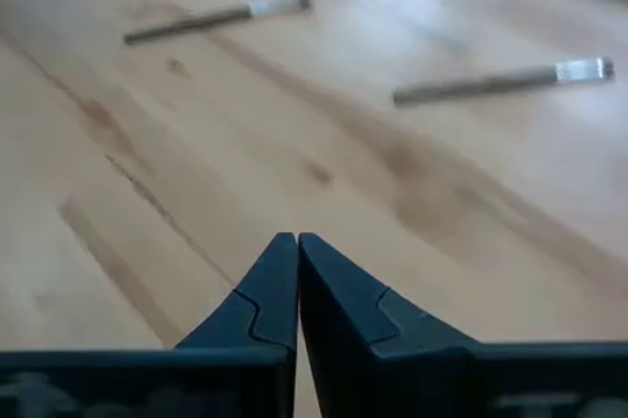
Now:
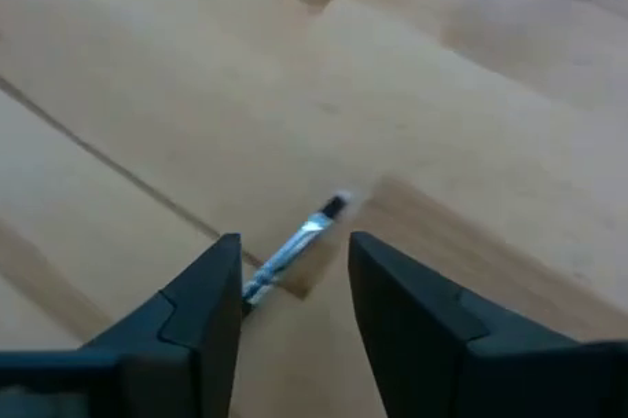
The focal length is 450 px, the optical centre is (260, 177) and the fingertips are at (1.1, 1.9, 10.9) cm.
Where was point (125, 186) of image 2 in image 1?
[200, 260]
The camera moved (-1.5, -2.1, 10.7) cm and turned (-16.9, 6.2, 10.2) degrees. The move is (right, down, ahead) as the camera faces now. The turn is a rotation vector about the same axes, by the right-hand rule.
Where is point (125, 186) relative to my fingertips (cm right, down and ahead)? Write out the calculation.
In image 1: (200, 260)
Lens distortion: small
Without the rotation = (200, 260) rotated by (16.9, -6.2, -10.2) degrees = (155, 141)
Parallax in y = 141 - 186 = -45 px
Pixels from centre = 141 - 177 = -36 px
Depth = (focal length * move down - pixels from centre * move ahead) / parallax = (450 * (-2.1) - (-36) * 10.7) / (-45) = (-945 - (-385.2)) / (-45) = -559.8 / (-45) = 12.4 cm
Right of the camera = (x - centre x) * depth / focal length = (125 - 260) * 12.4 / 450 = -3.7 cm
Down from the camera = (y - centre y) * depth / focal length = (186 - 177) * 12.4 / 450 = 0.2 cm
From the fingertips = (right, down, depth) - fingertips = (-3.7, 0.2, 12.4) - (1.1, 1.9, 10.9) = (-4.8, -1.7, 1.5) cm
Between the fingers? no
